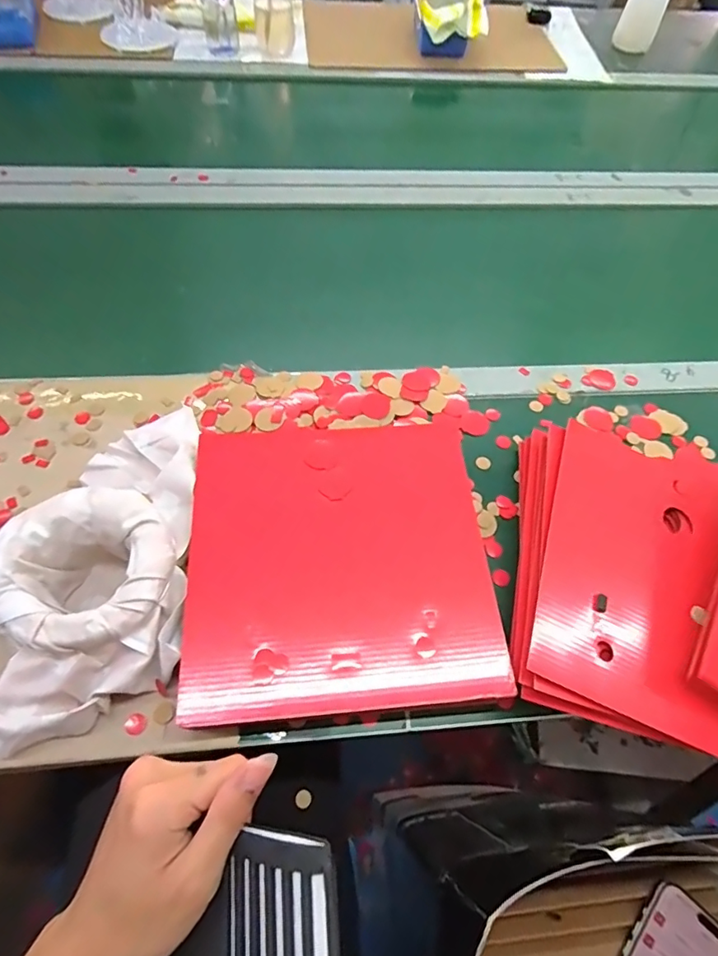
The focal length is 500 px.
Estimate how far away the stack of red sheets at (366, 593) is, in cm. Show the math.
Edges: (178, 680), (515, 680)
Physical span ≈ 26.4 cm
Apparent span = 515 − 178 = 337 px
Depth = focal length × physical span / apparent span = 500 × 26.4 / 337 = 39.2 cm
